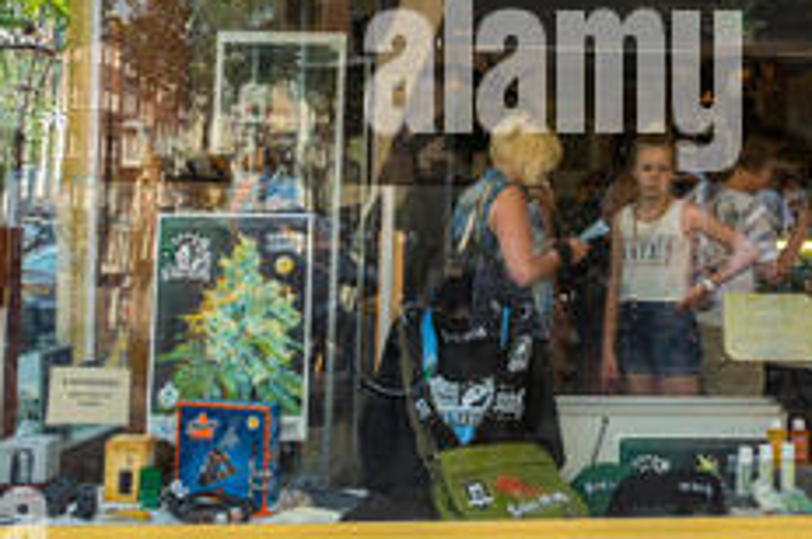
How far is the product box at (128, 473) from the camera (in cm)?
286.3
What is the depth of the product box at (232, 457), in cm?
298.4
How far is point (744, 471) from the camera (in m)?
2.951
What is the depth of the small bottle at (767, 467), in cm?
297.5
